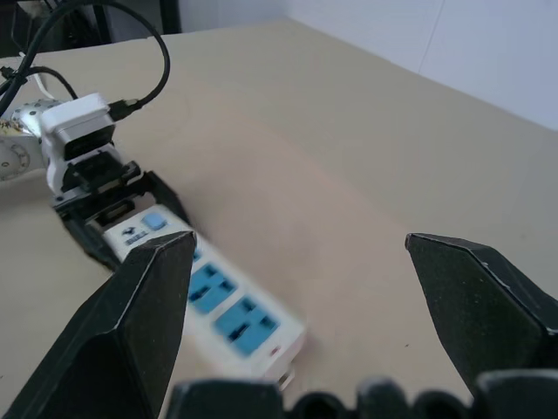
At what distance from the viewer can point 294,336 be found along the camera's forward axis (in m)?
0.23

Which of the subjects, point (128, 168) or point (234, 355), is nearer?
point (234, 355)

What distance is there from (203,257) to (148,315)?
20.6cm

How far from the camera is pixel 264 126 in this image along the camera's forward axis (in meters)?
0.50

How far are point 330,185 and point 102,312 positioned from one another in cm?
37.0

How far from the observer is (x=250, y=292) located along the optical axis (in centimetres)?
24.6

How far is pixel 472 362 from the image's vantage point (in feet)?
0.24

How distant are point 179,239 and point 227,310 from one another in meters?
0.16

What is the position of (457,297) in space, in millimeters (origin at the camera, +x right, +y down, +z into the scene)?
(42, 20, 78)

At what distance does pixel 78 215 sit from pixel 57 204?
1.7 centimetres

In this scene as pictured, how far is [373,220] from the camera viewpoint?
374 millimetres

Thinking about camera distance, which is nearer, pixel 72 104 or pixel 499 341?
pixel 499 341

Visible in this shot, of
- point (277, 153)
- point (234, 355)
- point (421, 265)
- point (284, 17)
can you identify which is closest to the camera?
point (421, 265)

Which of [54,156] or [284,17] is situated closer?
[54,156]

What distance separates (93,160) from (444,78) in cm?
65.7

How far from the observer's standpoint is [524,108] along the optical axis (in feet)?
1.91

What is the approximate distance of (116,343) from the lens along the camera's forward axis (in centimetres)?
5.8

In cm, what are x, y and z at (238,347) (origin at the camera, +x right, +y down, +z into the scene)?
(-2.2, 8.7, 21.5)

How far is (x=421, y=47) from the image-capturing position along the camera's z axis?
27.03 inches

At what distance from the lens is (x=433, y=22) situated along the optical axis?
0.66 m

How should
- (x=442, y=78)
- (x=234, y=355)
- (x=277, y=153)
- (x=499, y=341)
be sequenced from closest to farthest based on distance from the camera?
(x=499, y=341) → (x=234, y=355) → (x=277, y=153) → (x=442, y=78)

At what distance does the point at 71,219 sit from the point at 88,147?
6.1 cm

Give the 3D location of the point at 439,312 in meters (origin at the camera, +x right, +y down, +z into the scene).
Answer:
(0.041, 0.026, 0.085)
